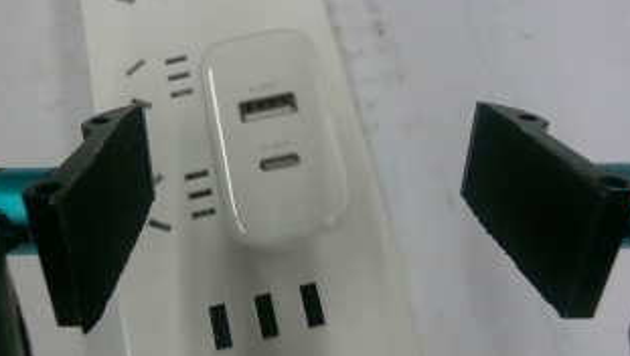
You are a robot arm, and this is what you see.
What's the depth to the charger seen at (x=310, y=126)?
Options: 23.9 centimeters | 14.5 centimeters | 39.5 centimeters
14.5 centimeters
Work out whether the spot at pixel (x=290, y=31) or the spot at pixel (x=250, y=328) is the more distant one.
Options: the spot at pixel (x=290, y=31) | the spot at pixel (x=250, y=328)
the spot at pixel (x=290, y=31)
What is the depth value of the spot at pixel (x=306, y=130)?
Options: 14.4 centimeters | 8.5 centimeters
14.4 centimeters
If you stretched a string from the charger seen at (x=310, y=126) straight to the spot at pixel (x=250, y=290), how long would it be?
Options: 1.3 centimeters | 2.7 centimeters | 11.3 centimeters | 5.5 centimeters
5.5 centimeters
If I'm looking through this camera, how far away is the spot at pixel (x=250, y=290)?
Options: 13.3 centimeters | 6.3 centimeters
13.3 centimeters
How far into the scene is the spot at pixel (x=507, y=146), counting from the camera?
Options: 9.6 centimeters | 5.7 centimeters
9.6 centimeters
What depth does the camera see the spot at pixel (x=250, y=96) at?
Options: 7.6 centimeters | 14.6 centimeters
14.6 centimeters
What is the distance between the spot at pixel (x=290, y=31) and the spot at pixel (x=507, y=146), measured point to point?
Options: 20.5 centimeters | 13.3 centimeters | 8.6 centimeters | 5.6 centimeters
8.6 centimeters
